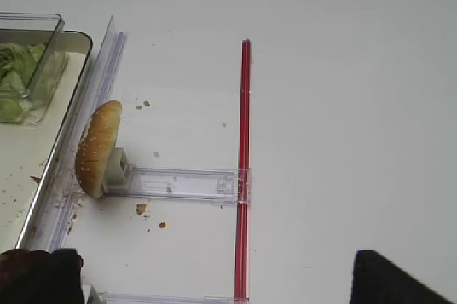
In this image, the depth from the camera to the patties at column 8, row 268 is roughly 29.0 cm.
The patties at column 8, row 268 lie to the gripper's left.
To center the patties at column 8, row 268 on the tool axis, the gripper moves 14.3 cm left and 9.8 cm down.
